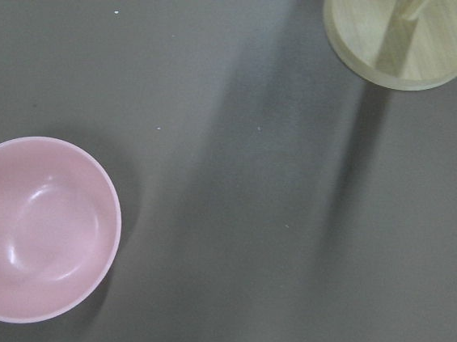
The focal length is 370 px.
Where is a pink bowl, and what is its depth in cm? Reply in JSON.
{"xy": [30, 213], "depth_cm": 32.4}
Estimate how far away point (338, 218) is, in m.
0.325
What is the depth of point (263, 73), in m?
0.354
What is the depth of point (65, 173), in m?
0.318
